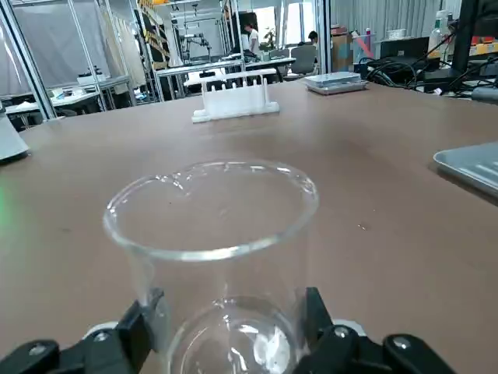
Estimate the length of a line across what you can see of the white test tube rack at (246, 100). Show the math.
Actual size ≈ 10.5 cm
Edges: (229, 74), (234, 116)
Apparent size = √((234 − 229)² + (116 − 74)²) = 42 px
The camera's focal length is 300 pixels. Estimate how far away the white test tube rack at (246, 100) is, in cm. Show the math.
Depth = focal length × actual size / apparent size = 300 × 10.5 / 42 = 75.0 cm
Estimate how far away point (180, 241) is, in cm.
16.7
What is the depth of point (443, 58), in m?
1.064
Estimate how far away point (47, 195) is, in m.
0.428
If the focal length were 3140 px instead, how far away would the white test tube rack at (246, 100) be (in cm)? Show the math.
Depth = focal length × actual size / apparent size = 3140 × 10.5 / 42 = 785.0 cm
